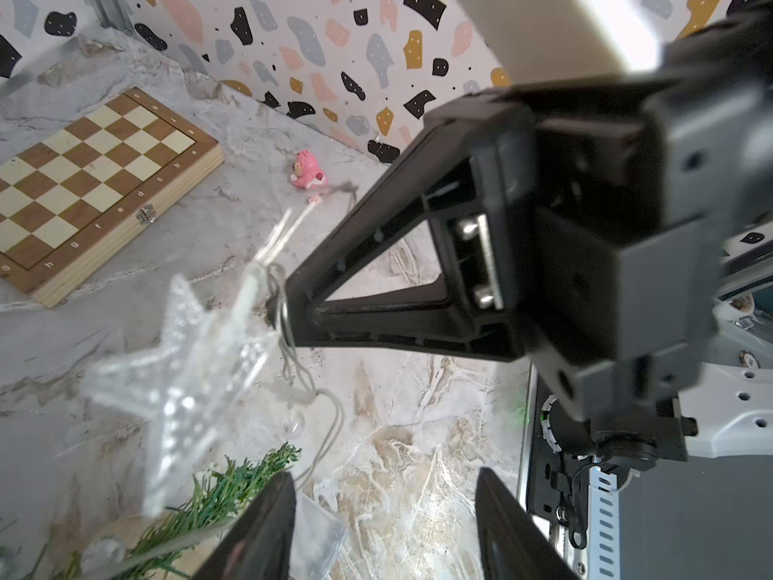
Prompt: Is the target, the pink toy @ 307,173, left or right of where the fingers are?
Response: left

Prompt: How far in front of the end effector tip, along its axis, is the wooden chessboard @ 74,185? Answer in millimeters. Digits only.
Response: 288

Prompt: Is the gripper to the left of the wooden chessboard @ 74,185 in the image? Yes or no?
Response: No.

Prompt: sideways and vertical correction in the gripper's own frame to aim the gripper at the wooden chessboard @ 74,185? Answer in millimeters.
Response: left 322 / up 37

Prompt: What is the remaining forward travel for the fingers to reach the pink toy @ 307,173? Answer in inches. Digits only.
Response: 15.4

